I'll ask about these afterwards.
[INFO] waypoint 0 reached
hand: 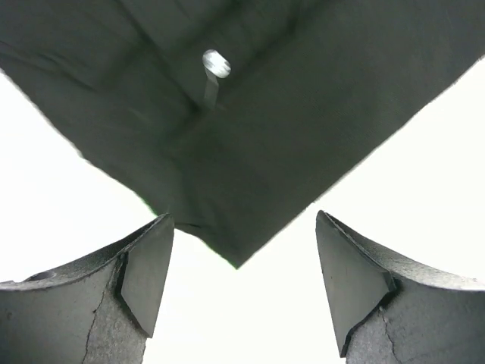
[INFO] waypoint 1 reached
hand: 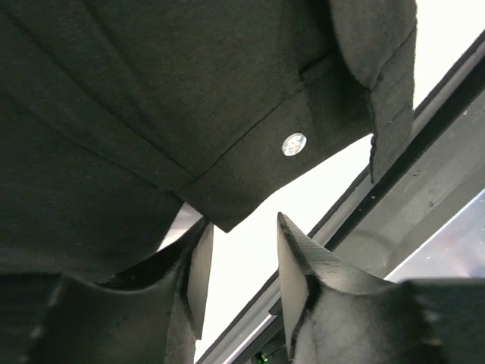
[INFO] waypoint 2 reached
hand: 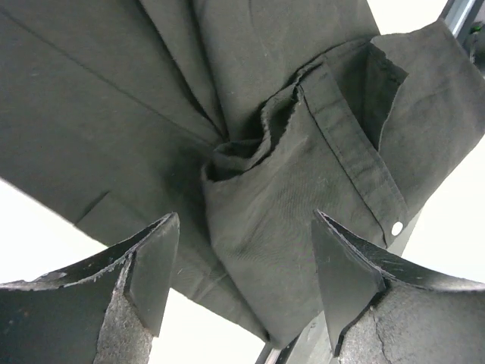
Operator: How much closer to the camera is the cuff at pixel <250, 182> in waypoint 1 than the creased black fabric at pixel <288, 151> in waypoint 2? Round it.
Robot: 0.05 metres
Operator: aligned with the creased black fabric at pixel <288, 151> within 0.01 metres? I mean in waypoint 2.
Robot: nope
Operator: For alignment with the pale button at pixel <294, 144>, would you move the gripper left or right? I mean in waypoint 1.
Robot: right
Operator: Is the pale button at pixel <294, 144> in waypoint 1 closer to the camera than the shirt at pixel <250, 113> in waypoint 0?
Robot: yep
